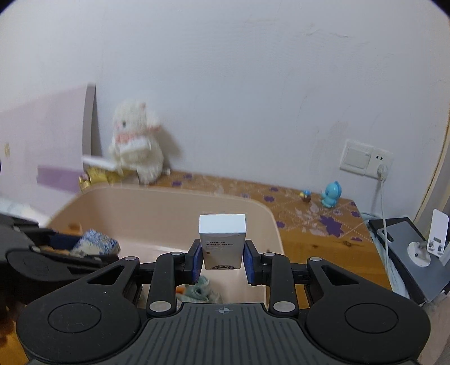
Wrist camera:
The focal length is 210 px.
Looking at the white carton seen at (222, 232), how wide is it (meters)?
0.027
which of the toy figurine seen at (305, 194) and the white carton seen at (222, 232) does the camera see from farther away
toy figurine
